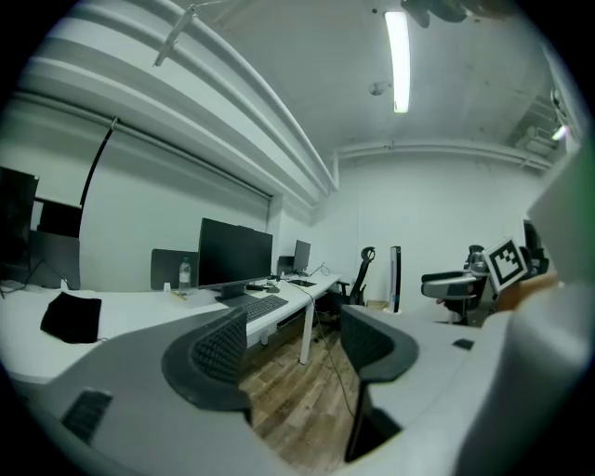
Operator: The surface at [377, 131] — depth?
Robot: 190.1 centimetres
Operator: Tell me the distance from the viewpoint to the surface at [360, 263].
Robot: 223.5 centimetres
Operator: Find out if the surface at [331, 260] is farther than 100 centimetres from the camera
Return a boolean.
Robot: true
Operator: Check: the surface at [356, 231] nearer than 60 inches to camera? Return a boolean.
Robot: false
